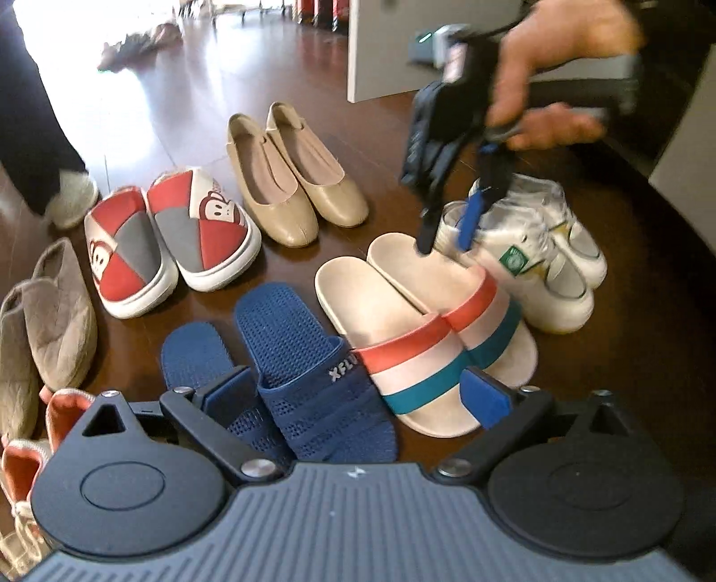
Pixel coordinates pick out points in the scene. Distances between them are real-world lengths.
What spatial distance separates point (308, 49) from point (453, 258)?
1.19m

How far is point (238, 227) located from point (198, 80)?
92.8 centimetres

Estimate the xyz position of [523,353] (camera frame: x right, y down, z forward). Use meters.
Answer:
(0.182, 0.060, 0.342)

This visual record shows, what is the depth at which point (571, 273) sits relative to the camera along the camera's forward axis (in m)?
0.35

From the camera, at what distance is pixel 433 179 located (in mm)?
236

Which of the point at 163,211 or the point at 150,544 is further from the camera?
the point at 163,211

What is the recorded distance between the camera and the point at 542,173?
579mm

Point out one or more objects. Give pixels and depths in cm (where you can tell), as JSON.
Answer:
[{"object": "white sneakers", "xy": [528, 260], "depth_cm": 34.8}, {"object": "white panel", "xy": [381, 45], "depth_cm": 36.3}, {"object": "dark wooden floor", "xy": [627, 358], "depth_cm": 36.0}, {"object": "blue mesh slippers", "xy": [291, 331]}]

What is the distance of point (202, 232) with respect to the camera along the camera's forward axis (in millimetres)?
362

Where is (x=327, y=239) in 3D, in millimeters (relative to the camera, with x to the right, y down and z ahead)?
(-45, -82, 448)

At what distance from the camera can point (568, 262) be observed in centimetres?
35.5

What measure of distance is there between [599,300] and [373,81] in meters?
0.47

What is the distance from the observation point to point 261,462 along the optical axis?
6.4cm

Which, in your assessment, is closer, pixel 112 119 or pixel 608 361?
pixel 608 361

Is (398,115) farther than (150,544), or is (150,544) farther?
(398,115)

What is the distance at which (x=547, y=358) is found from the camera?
0.36m

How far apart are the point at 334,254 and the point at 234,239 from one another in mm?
131

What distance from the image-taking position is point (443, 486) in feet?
0.18
